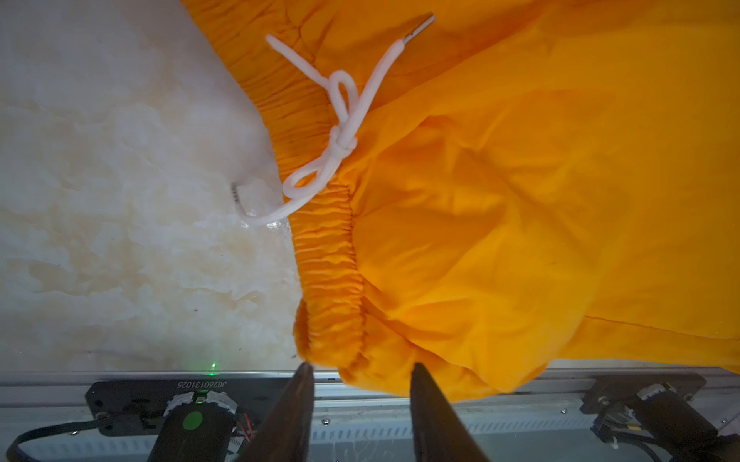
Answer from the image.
### Should you shift left or right to be lined up with the gathered waistband at [332, 256]?
left

### How far does the hand need to go straight ahead to be even with the gathered waistband at [332, 256] (mm)?
72

### Vertical misalignment, gripper frame, to the gathered waistband at [332, 256]: how much and which way (mm)?
up: 4

